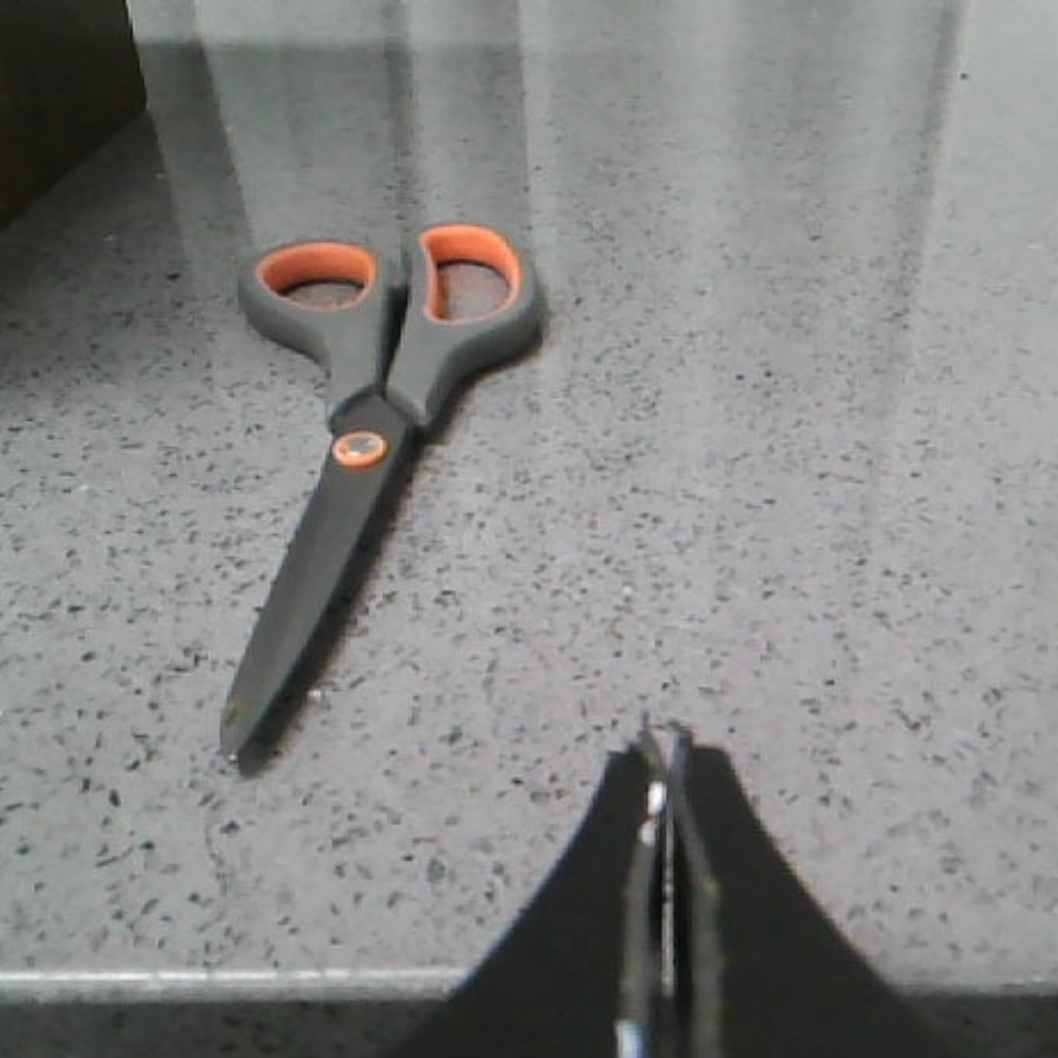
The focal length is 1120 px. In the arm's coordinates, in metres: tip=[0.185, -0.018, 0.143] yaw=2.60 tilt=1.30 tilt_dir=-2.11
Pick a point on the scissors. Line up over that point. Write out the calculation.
Scissors: pixel (367, 438)
Spot straight below the gripper: (683, 964)
Gap right in the picture ≈ -0.053 m
Gap up in the picture ≈ 0.099 m
Picture right, in the arm's axes = (cos(yaw), sin(yaw)) = (cos(2.60), sin(2.60)) = (-0.857, 0.516)
Picture up, in the arm's axes = (-sin(yaw), cos(yaw)) = (-0.516, -0.857)
Move = gap right * picture right + gap up * picture up = -0.053 * (-0.857, 0.516) + 0.099 * (-0.516, -0.857) = (-0.006, -0.112) m
Target = tip + move = (0.185, -0.018) + (-0.006, -0.112) = (0.179, -0.130) m
Distance to move = sqrt((-0.006)^2 + (-0.112)^2) = 0.112 m
Lined up already (within 0.02 m)? 0.112 >= 0.02, so no
